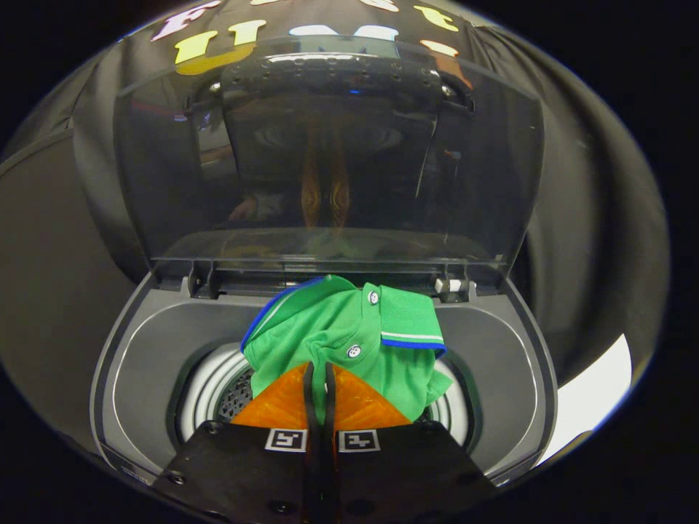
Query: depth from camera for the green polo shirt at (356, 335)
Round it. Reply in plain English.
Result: 14 cm, roughly.
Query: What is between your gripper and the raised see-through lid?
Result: A green collared shirt.
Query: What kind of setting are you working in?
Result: You're at a grey top-loading washing machine, with dark fabric draped around it.
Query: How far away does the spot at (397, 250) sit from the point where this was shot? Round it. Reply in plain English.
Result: Looks like 18 cm.
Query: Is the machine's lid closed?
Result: No, it's open.
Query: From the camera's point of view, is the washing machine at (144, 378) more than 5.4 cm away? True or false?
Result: True
